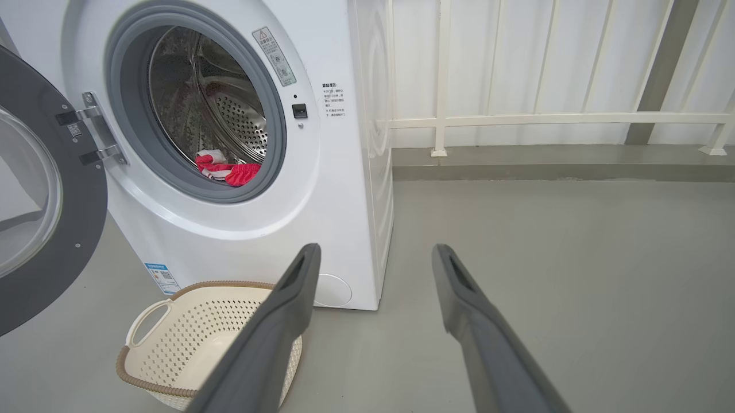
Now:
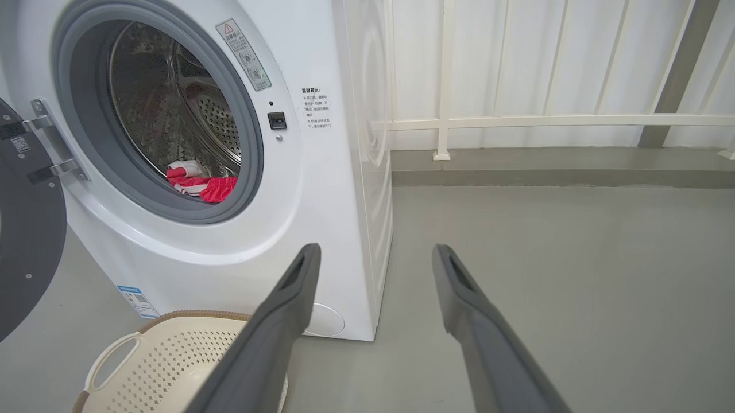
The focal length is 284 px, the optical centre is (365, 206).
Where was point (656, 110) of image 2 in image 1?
[638, 108]
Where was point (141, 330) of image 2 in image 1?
[172, 298]
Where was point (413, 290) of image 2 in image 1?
[412, 270]
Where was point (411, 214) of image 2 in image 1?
[410, 205]
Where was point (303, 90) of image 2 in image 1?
[323, 85]
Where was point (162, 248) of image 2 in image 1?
[191, 226]
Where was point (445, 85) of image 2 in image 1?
[442, 85]
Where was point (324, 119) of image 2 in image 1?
[340, 109]
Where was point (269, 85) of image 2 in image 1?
[294, 81]
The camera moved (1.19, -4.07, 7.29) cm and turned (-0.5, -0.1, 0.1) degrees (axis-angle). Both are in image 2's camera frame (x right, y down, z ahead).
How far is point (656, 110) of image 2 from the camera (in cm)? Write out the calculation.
In image 1: (638, 108)
Lens distortion: too large to triangulate
Depth by eye: about 98.6 cm
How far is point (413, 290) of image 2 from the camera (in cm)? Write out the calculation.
In image 1: (412, 270)
Lens distortion: small
Corrected for the turn = (412, 270) rotated by (0.5, 0.1, -0.1) degrees = (413, 267)
Parallax in y = 267 - 290 = -23 px
Pixels from centre = 267 - 206 = 61 px
Depth = (focal length * move down - pixels from centre * move ahead) / parallax = (284 * (-4.07) - 61 * 7.29) / (-23) = (-1155.88 - 444.69) / (-23) = -1600.57 / (-23) = 69.6 cm
